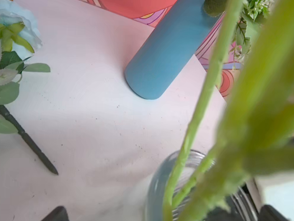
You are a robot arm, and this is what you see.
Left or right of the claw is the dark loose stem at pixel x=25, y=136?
Measured against the claw, the dark loose stem at pixel x=25, y=136 lies left.
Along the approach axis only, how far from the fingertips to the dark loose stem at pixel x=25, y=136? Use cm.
Looking down the gripper's axis, the fingertips are behind the dark loose stem at pixel x=25, y=136 by 13.3 centimetres.
